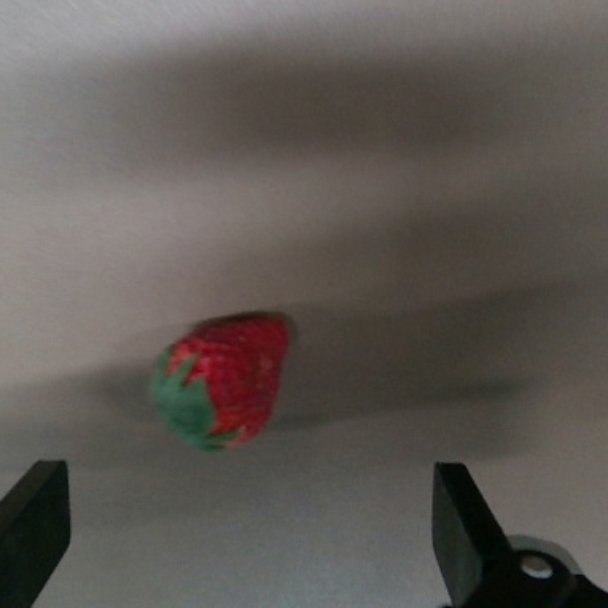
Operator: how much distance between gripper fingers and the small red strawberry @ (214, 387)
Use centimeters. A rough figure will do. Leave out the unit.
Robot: 3
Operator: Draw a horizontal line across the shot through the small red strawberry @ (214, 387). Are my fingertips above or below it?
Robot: below
